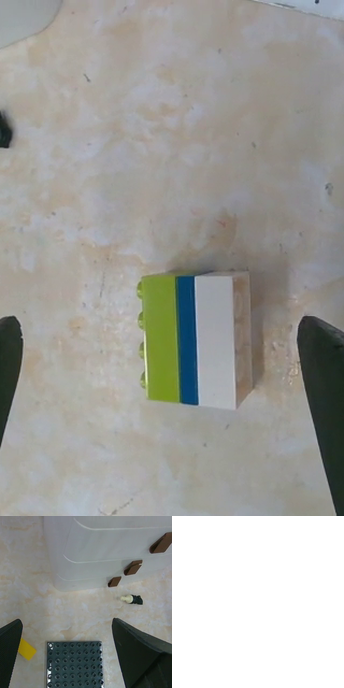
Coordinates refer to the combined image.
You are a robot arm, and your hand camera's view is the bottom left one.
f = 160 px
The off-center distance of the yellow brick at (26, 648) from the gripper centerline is 8.4 centimeters left.
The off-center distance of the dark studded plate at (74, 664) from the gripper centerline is 1.7 centimeters right.
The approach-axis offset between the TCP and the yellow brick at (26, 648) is 4.9 centimeters.
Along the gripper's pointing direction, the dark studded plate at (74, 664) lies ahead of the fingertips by 3.2 centimeters.
